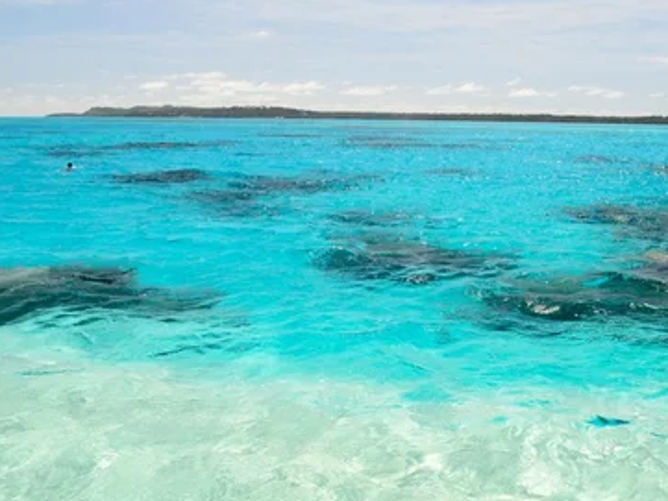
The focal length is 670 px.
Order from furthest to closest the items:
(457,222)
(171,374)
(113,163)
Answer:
(113,163) > (457,222) > (171,374)

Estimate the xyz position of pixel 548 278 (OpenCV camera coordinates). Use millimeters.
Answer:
(4950, 651, 15073)

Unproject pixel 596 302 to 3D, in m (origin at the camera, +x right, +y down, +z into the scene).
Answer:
(5.25, 1.05, 12.97)

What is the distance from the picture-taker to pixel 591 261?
16570 millimetres

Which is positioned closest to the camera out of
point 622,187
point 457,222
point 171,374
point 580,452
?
point 580,452

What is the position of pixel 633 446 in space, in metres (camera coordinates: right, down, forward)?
(3.42, 2.25, 7.43)

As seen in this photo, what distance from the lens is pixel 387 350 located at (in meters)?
11.3

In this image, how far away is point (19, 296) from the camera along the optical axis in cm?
1427

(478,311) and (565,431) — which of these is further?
(478,311)

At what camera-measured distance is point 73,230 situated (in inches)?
940

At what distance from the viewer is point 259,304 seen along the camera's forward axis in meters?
14.2

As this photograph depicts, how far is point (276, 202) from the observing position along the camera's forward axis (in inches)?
1185

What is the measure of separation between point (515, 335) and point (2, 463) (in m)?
7.63

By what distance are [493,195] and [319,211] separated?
1062cm

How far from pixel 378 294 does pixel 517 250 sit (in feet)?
19.3

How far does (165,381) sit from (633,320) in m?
8.01

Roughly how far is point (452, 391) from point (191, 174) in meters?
36.2

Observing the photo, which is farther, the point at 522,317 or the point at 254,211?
the point at 254,211

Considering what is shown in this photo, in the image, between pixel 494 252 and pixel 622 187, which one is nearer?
pixel 494 252

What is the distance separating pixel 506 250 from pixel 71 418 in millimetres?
12719

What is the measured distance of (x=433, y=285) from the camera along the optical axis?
15.0 metres

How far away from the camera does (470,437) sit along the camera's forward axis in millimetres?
7908

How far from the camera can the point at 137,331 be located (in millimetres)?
12288
